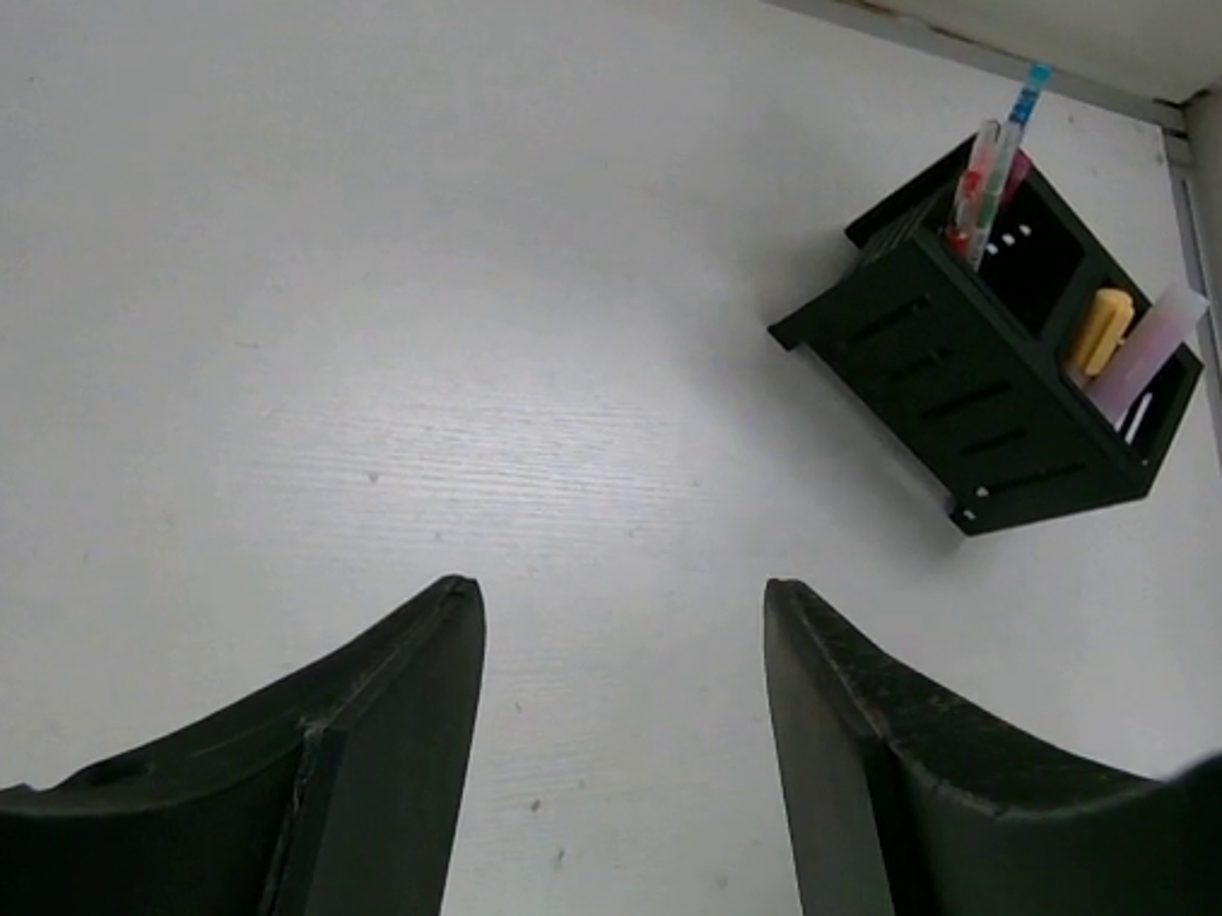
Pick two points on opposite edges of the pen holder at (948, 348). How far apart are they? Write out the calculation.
True span: about 23.4 cm
Opposite edges: (867, 214), (1141, 496)
Span in the image = sqrt((1141 - 867)^2 + (496 - 214)^2) = 393 px
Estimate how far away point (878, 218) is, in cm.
58.0
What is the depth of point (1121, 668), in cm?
63.8
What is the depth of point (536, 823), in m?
0.446
